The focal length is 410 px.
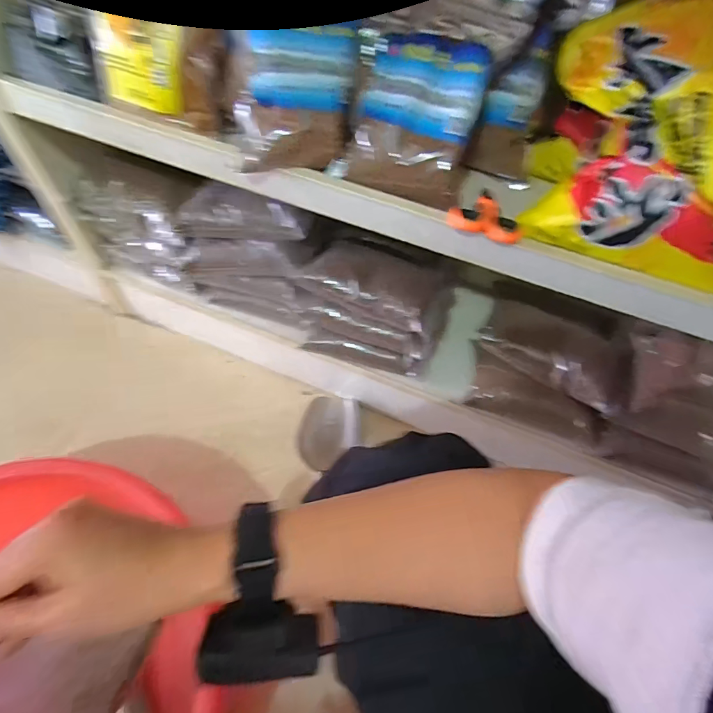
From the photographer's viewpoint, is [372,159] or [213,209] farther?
[213,209]

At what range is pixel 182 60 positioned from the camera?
1.572 feet

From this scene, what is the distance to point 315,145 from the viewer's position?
1.610ft

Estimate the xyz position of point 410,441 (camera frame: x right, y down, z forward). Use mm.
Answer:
(46, 73, 356)

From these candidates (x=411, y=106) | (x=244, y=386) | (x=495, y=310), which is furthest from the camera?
(x=244, y=386)

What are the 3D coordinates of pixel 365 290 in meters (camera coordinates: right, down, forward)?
(0.014, -0.104, 0.647)

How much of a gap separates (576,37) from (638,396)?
47.3 cm

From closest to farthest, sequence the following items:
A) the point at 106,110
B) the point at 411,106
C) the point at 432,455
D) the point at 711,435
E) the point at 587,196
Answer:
the point at 432,455 → the point at 587,196 → the point at 411,106 → the point at 106,110 → the point at 711,435

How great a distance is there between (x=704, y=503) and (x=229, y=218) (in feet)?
2.909

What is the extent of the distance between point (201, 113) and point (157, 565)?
0.521 metres

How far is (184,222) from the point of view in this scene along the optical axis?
2.104ft

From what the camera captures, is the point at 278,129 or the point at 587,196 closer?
the point at 587,196

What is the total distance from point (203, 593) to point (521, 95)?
56.4 centimetres

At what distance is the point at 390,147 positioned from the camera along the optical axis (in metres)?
0.480

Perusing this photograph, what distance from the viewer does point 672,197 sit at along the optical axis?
38.8 cm

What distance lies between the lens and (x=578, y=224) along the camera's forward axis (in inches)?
16.43

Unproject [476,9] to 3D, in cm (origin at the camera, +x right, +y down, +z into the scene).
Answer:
(13.0, -37.7, 45.0)

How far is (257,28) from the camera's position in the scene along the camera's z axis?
42.1 cm

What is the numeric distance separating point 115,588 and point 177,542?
36mm

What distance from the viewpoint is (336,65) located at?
0.451m

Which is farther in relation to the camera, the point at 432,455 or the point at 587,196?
the point at 587,196

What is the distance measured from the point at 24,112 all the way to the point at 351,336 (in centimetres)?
57.4

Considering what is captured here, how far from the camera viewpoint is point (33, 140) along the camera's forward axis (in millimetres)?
632
